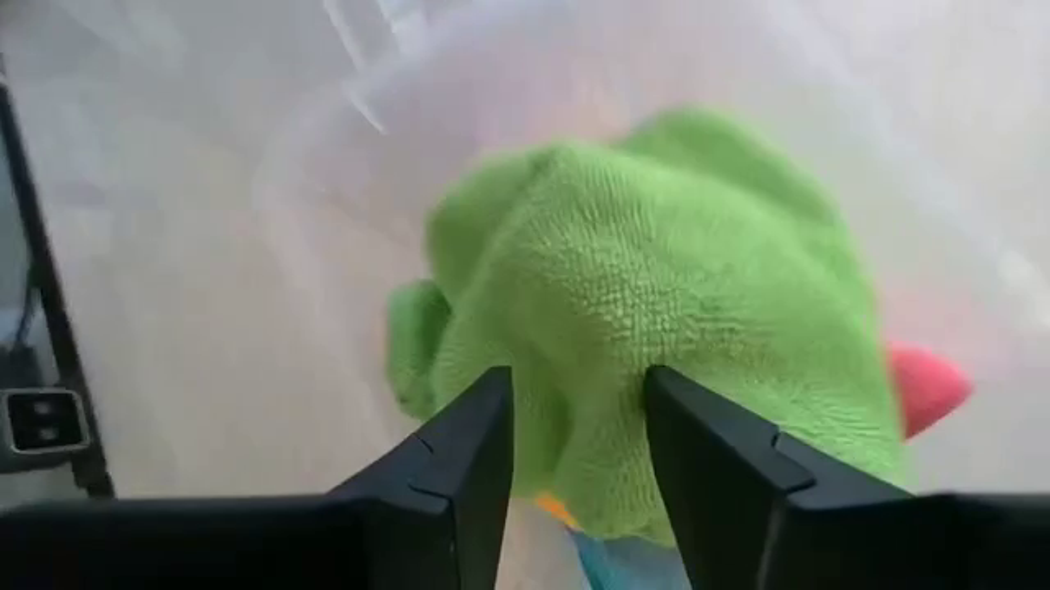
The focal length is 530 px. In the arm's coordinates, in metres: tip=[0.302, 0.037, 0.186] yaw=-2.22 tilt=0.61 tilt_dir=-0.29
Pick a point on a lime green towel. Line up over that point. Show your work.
Lime green towel: pixel (657, 264)
Where the gripper would land: (586, 388)
Gap right in the image: about 0.015 m
Gap up in the image: about 0.024 m
Image right, in the arm's axes = (cos(yaw), sin(yaw)) = (cos(-2.22), sin(-2.22)) = (-0.605, -0.797)
Image up, in the arm's axes = (-sin(yaw), cos(yaw)) = (0.797, -0.605)
Move = gap right * image right + gap up * image up = 0.015 * (-0.605, -0.797) + 0.024 * (0.797, -0.605) = (0.010, -0.026) m
New position = tip + move = (0.302, 0.037) + (0.010, -0.026) = (0.312, 0.011) m
Distance to move = sqrt(0.010^2 + (-0.026)^2) = 0.028 m
Lined up already (within 0.02 m)? 0.028 >= 0.02, so no
